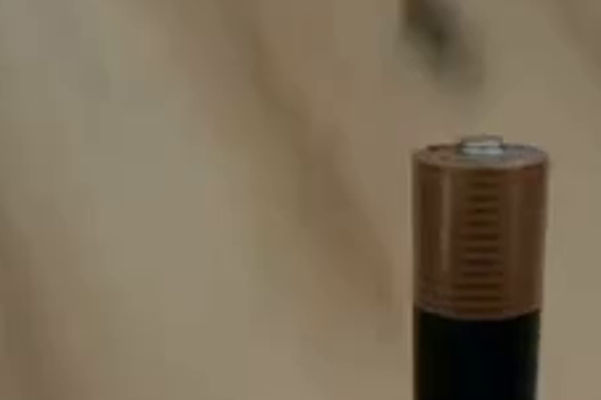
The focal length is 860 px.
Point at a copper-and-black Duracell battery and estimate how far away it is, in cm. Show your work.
Pixel: (477, 178)
Edges: (414, 357), (536, 357)
Span in pixels = 536 - 414 = 122 px
Physical span ≈ 1.3 cm
Distance = focal length · physical span / span in pixels = 860 · 1.3 / 122 = 9.2 cm
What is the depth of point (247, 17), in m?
0.38
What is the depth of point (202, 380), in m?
0.31
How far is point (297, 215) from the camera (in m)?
0.34
